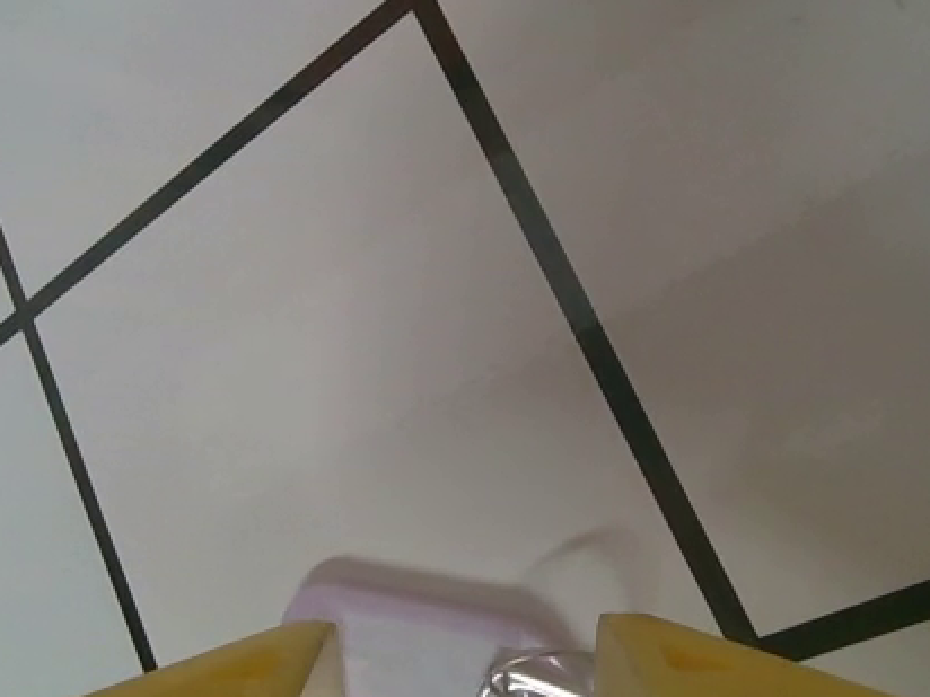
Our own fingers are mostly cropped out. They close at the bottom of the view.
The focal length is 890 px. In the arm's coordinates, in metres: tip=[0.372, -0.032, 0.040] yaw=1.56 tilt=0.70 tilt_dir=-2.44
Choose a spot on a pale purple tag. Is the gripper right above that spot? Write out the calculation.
Pale purple tag: pixel (405, 653)
Spot straight below the gripper: (573, 598)
Offset right in the image ≈ -0.027 m
Offset up in the image ≈ -0.010 m
Image right, in the arm's axes = (cos(yaw), sin(yaw)) = (cos(1.56), sin(1.56)) = (0.011, 1.000)
Image up, in the arm's axes = (-sin(yaw), cos(yaw)) = (-1.000, 0.011)
Move = offset right · image right + offset up · image up = -0.027 · (0.011, 1.000) + (-0.010) · (-1.000, 0.011) = (0.010, -0.027) m
Goal = tip + move = (0.372, -0.032) + (0.010, -0.027) = (0.382, -0.059) m
Distance to move = √(0.010² + (-0.027)²) = 0.029 m
Lined up (within 0.02 m)? 0.029 ≥ 0.02, so no
